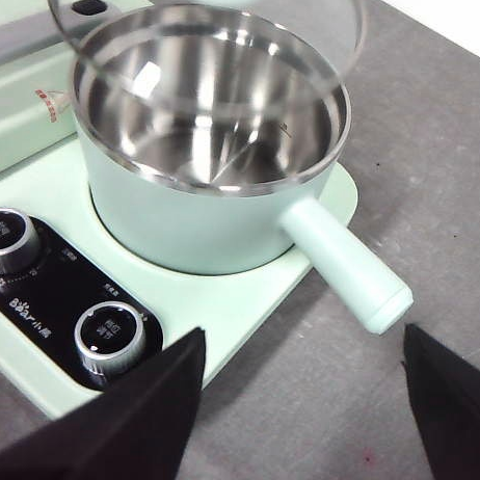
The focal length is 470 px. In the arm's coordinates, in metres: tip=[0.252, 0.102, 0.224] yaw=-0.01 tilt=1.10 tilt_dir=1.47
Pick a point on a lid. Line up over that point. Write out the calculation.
Lid: pixel (276, 85)
Spot straight below the gripper: below the image
Error right in the image ≈ -0.009 m
Error up in the image ≈ 0.216 m
Image right, in the arm's axes = (cos(yaw), sin(yaw)) = (cos(-0.01), sin(-0.01)) = (1.000, -0.010)
Image up, in the arm's axes = (-sin(yaw), cos(yaw)) = (0.010, 1.000)
Move = error right * image right + error up * image up = -0.009 * (1.000, -0.010) + 0.216 * (0.010, 1.000) = (-0.007, 0.216) m
Target = tip + move = (0.252, 0.102) + (-0.007, 0.216) = (0.245, 0.318) m
Length of the move = sqrt((-0.007)^2 + 0.216^2) = 0.216 m
Lined up before moving (within 0.02 m)? 0.216 >= 0.02, so no
